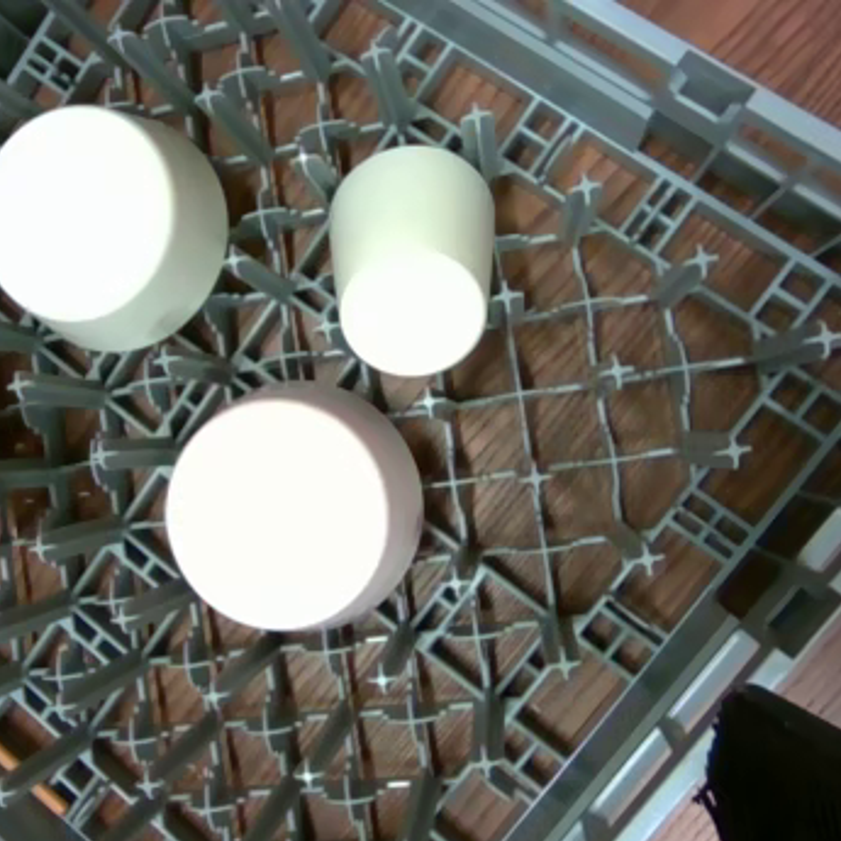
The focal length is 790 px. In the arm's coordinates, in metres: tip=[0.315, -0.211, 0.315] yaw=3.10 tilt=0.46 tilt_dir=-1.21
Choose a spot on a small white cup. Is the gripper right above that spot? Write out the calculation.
Small white cup: at (103, 223)
Spot straight below the gripper: (453, 503)
Gap right in the image: about -0.153 m
Gap up in the image: about 0.128 m
Image right, in the arm's axes = (cos(yaw), sin(yaw)) = (cos(3.10), sin(3.10)) = (-0.999, 0.042)
Image up, in the arm's axes = (-sin(yaw), cos(yaw)) = (-0.042, -0.999)
Move = gap right * image right + gap up * image up = -0.153 * (-0.999, 0.042) + 0.128 * (-0.042, -0.999) = (0.147, -0.134) m
Goal = tip + move = (0.315, -0.211) + (0.147, -0.134) = (0.462, -0.345) m
Distance to move = sqrt(0.147^2 + (-0.134)^2) = 0.199 m
Lined up (within 0.02 m)? 0.199 >= 0.02, so no
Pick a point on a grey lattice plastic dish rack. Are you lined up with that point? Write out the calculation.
Grey lattice plastic dish rack: at (803, 398)
Spot straight below the gripper: (453, 503)
Gap right in the image: about 0.161 m
Gap up in the image: about 0.053 m
Image right, in the arm's axes = (cos(yaw), sin(yaw)) = (cos(3.10), sin(3.10)) = (-0.999, 0.042)
Image up, in the arm's axes = (-sin(yaw), cos(yaw)) = (-0.042, -0.999)
Move = gap right * image right + gap up * image up = 0.161 * (-0.999, 0.042) + 0.053 * (-0.042, -0.999) = (-0.163, -0.046) m
Goal = tip + move = (0.315, -0.211) + (-0.163, -0.046) = (0.152, -0.257) m
Distance to move = sqrt((-0.163)^2 + (-0.046)^2) = 0.169 m
Lined up (within 0.02 m)? 0.169 >= 0.02, so no
